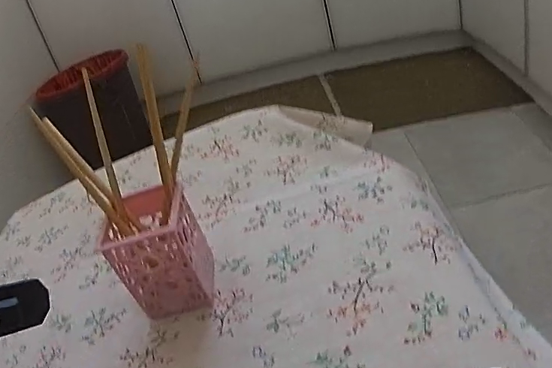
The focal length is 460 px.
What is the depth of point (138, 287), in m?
0.40
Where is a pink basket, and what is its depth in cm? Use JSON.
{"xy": [163, 264], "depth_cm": 38.9}
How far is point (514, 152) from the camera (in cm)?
89.4
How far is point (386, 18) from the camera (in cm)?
120.8
